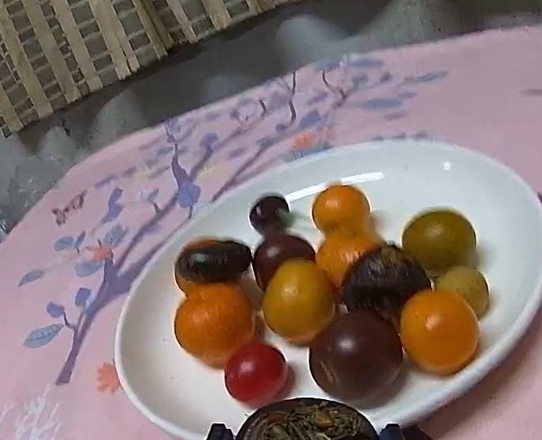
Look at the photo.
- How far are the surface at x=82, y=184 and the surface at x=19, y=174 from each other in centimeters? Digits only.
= 71.6
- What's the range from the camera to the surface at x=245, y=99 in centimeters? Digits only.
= 67.8
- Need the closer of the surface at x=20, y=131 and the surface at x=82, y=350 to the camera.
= surface at x=82, y=350
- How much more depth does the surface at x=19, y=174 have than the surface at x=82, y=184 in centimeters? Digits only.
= 56.2
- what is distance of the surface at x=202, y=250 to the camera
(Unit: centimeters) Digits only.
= 26.5
